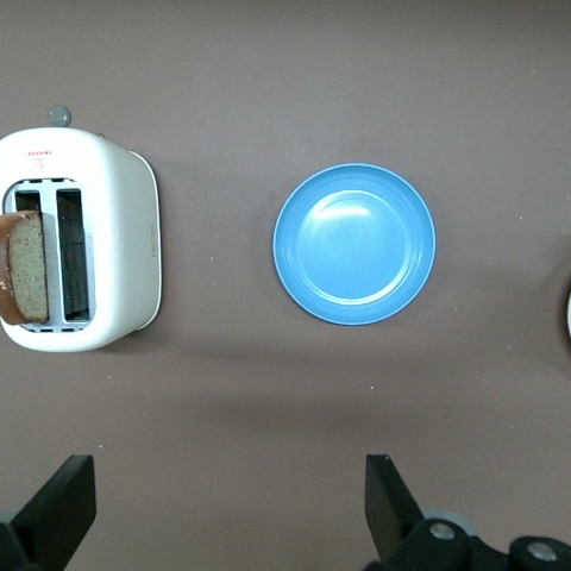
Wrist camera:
Q: Of two statements, 'the toaster is left of the centre' and 'the toaster is right of the centre', which is false, the second or the first?
(a) the second
(b) the first
A: a
Q: To put the toaster dead centre, is aiming the camera a bit more to the right the correct fix?
(a) no
(b) yes
A: a
